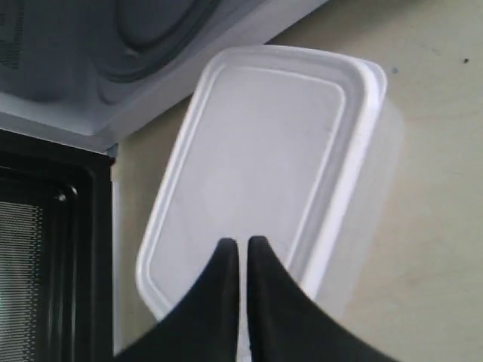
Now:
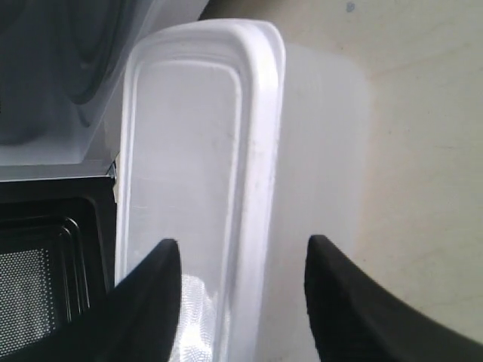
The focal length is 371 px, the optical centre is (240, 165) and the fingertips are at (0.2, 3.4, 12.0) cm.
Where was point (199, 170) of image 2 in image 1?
[286, 151]
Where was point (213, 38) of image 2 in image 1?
[322, 62]
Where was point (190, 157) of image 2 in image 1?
[276, 141]
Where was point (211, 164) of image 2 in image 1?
[302, 147]
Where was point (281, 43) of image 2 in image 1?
[384, 77]
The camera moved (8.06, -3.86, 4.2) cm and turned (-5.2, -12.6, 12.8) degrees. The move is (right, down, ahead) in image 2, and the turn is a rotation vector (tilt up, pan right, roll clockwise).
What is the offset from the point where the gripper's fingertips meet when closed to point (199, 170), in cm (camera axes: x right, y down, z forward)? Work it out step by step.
Match in image 1: (286, 151)
Lens distortion: small
Corrected for the turn = (286, 151) rotated by (5.2, 12.6, -12.8) degrees = (364, 96)
Parallax in x = 364 − 199 = 165 px
Pixels from centre = 364 − 240 = 124 px
Depth = (focal length × move right − pixels from centre × move ahead) ÷ parallax = (371 × 8.06 − 124 × 4.2) ÷ 165 = (2990.26 − 520.8) ÷ 165 = 2469.46 ÷ 165 = 15.0 cm
Right of the camera = (x − centre x) × depth ÷ focal length = (199 − 240) × 15.0 ÷ 371 = -1.7 cm
Down from the camera = (y − centre y) × depth ÷ focal length = (170 − 165) × 15.0 ÷ 371 = 0.2 cm
From the fingertips = (right, down, depth) − fingertips = (-1.7, 0.2, 15.0) − (0.2, 3.4, 12.0) = (-1.9, -3.2, 3.0) cm
Would the fingertips close on that exact spot? no
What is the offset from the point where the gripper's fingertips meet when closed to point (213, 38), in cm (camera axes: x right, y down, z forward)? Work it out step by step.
Match in image 1: (322, 62)
Lens distortion: small
Corrected for the turn = (322, 62) rotated by (5.2, 12.6, -12.8) degrees = (385, -11)
Parallax in x = 385 − 213 = 172 px
Pixels from centre = 385 − 240 = 145 px
Depth = (focal length × move right − pixels from centre × move ahead) ÷ parallax = (371 × 8.06 − 145 × 4.2) ÷ 172 = (2990.26 − 609) ÷ 172 = 2381.26 ÷ 172 = 13.8 cm
Right of the camera = (x − centre x) × depth ÷ focal length = (213 − 240) × 13.8 ÷ 371 = -1.0 cm
Down from the camera = (y − centre y) × depth ÷ focal length = (38 − 165) × 13.8 ÷ 371 = -4.7 cm
From the fingertips = (right, down, depth) − fingertips = (-1.0, -4.7, 13.8) − (0.2, 3.4, 12.0) = (-1.2, -8.1, 1.8) cm
Would the fingertips close on that exact spot? no
